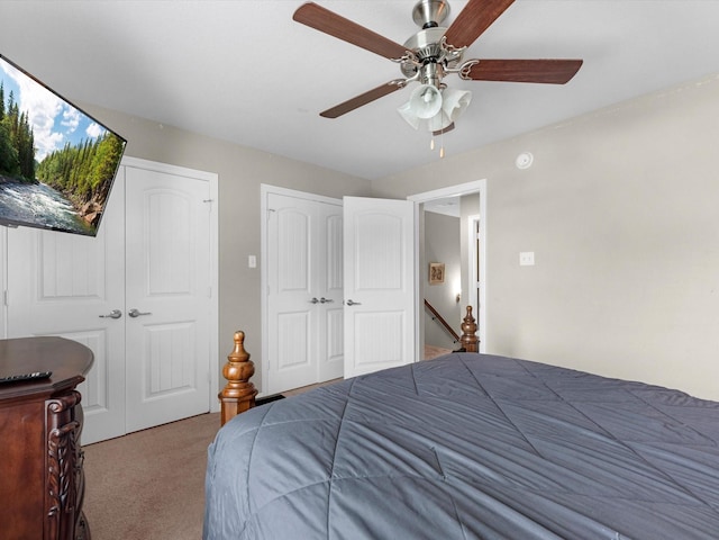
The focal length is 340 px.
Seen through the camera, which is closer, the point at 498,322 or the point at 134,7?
the point at 134,7

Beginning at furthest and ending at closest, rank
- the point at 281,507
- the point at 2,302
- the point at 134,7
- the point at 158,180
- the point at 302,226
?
the point at 302,226 → the point at 158,180 → the point at 2,302 → the point at 134,7 → the point at 281,507

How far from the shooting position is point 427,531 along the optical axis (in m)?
0.57

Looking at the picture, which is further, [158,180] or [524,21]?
[158,180]

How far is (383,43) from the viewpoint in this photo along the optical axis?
1246 millimetres

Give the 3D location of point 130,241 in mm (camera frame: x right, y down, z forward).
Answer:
(-1660, -208, 2453)

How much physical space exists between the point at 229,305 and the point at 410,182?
7.34 feet

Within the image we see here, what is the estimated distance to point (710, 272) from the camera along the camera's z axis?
78.7 inches

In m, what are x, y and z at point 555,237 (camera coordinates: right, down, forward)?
(1.51, -0.25, 2.61)

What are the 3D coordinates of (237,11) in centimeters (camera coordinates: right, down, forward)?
(-54, -114, 149)

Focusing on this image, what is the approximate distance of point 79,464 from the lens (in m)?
1.11

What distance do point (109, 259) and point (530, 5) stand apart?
285 centimetres

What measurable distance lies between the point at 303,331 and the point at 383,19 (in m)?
2.68

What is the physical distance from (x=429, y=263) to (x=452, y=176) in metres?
2.61

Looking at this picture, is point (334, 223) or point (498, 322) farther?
point (334, 223)

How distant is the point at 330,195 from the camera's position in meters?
3.70

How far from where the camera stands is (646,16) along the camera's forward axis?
1531mm

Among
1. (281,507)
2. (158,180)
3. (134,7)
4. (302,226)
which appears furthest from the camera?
(302,226)

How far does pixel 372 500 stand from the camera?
646mm

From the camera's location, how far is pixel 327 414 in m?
1.03

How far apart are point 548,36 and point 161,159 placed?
2640 millimetres

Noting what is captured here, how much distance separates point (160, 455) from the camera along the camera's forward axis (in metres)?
2.16

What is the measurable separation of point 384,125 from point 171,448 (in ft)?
9.03
